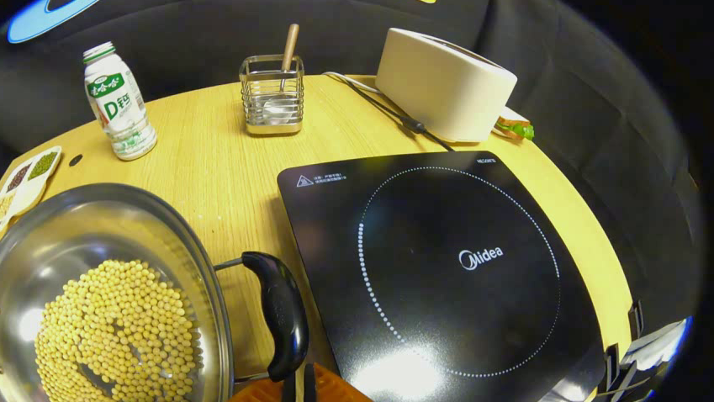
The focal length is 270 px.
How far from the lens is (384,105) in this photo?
0.47 metres

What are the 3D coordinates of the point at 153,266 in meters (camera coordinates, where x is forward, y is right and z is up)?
(0.167, -0.163, -0.054)

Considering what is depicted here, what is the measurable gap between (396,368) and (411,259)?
0.09 metres

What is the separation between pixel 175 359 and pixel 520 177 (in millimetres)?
535

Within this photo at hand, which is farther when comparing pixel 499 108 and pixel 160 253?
pixel 499 108

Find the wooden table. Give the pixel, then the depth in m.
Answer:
[215,165], 0.290 m

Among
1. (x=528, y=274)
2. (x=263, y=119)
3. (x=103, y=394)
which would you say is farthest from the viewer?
(x=263, y=119)

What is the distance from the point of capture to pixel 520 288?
190 mm

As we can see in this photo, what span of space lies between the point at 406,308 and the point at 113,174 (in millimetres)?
386

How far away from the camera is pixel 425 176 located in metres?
0.25

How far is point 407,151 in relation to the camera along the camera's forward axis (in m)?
0.38

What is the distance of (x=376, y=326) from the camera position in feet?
0.48

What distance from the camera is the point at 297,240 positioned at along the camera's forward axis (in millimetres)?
178

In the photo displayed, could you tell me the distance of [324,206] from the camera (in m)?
0.20

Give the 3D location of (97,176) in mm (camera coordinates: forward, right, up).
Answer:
(246, -349, 64)

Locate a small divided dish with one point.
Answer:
[26, 183]

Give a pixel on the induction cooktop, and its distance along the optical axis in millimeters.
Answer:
[442,291], 173 millimeters

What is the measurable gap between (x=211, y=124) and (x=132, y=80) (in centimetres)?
15.2

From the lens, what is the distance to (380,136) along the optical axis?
39.0 centimetres

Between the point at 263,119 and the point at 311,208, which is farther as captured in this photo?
the point at 263,119
